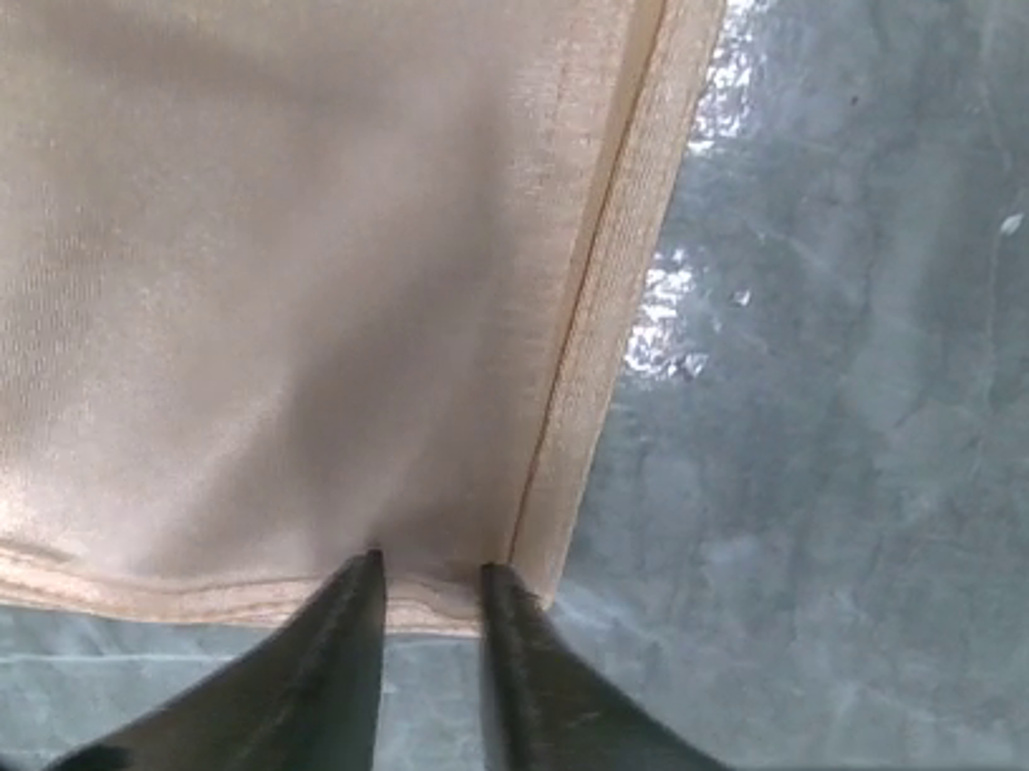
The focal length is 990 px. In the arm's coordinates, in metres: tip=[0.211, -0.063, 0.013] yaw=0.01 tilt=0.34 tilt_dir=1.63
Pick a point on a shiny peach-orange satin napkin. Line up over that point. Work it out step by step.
Shiny peach-orange satin napkin: at (162, 228)
Where the gripper would land: (434, 553)
Offset right in the image ≈ -0.034 m
Offset up in the image ≈ 0.052 m
Image right, in the arm's axes = (cos(yaw), sin(yaw)) = (cos(0.01), sin(0.01)) = (1.000, 0.010)
Image up, in the arm's axes = (-sin(yaw), cos(yaw)) = (-0.010, 1.000)
Move = offset right · image right + offset up · image up = -0.034 · (1.000, 0.010) + 0.052 · (-0.010, 1.000) = (-0.035, 0.052) m
New position = tip + move = (0.211, -0.063) + (-0.035, 0.052) = (0.176, -0.011) m
Length of the move = √((-0.035)² + 0.052²) = 0.063 m
Lined up before moving (within 0.02 m)? 0.063 ≥ 0.02, so no
